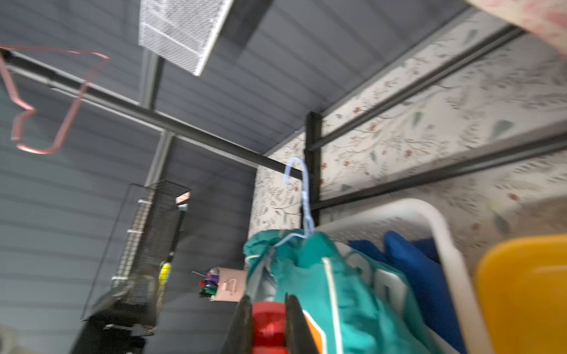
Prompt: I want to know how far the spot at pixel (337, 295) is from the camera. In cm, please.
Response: 21.9 centimeters.

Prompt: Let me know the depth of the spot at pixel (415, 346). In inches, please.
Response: 6.7 inches.

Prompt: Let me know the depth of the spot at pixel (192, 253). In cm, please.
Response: 75.2 centimeters.

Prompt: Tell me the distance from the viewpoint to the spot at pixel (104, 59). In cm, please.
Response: 58.7 centimeters.

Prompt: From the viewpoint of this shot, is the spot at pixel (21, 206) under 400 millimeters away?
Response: Nope.

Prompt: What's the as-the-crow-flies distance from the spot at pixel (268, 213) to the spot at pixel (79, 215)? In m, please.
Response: 0.554 meters.

